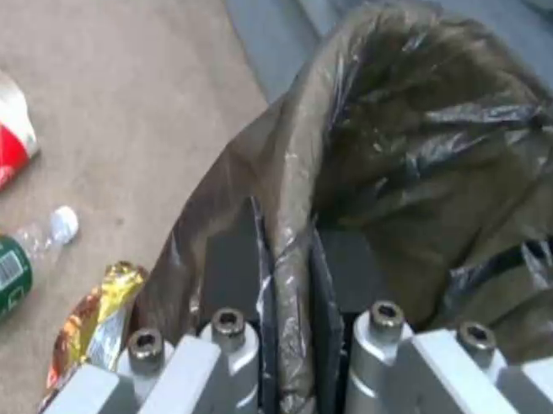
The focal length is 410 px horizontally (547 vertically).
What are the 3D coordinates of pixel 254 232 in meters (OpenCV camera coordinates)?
(-0.007, 0.006, 0.128)

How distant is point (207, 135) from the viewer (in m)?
0.726

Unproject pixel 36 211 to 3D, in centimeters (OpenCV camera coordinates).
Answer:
(-30.2, 0.4, 48.7)

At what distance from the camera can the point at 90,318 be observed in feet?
1.349

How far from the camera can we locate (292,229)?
0.124 metres

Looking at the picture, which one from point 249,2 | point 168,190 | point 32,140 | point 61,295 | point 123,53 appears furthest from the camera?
point 249,2

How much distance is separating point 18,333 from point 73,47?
1.439 feet

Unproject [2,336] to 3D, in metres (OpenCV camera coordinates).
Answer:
(-0.282, 0.100, 0.390)

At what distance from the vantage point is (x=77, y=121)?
0.603 meters

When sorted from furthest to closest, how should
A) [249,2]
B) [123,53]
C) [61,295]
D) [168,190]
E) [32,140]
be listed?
[249,2]
[123,53]
[168,190]
[32,140]
[61,295]

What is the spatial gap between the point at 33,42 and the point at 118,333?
17.88 inches

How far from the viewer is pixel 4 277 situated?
0.372m

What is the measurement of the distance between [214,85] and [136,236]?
0.360m

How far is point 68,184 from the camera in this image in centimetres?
53.2

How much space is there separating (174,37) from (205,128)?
0.223 m

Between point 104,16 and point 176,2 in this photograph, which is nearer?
point 104,16

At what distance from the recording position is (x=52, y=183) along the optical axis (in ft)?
1.710

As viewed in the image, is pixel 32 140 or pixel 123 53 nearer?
pixel 32 140

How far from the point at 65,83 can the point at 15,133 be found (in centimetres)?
17.6

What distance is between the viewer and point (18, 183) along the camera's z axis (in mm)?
497

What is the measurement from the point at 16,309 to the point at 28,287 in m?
0.031

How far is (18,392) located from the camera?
1.217ft

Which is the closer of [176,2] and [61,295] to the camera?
[61,295]
